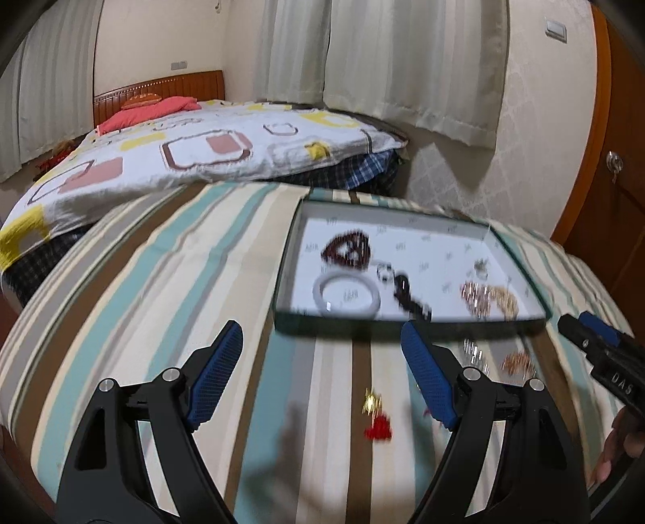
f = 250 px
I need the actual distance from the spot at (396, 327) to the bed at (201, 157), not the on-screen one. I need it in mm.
612 millimetres

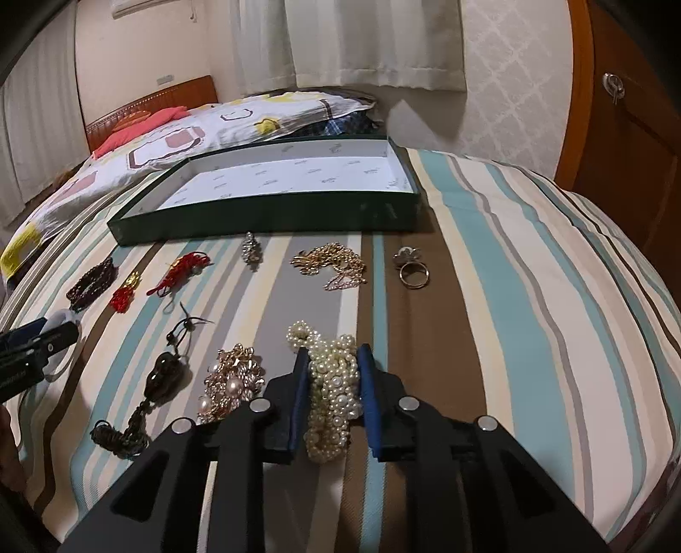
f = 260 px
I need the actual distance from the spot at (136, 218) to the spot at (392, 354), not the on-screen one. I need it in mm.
265 millimetres

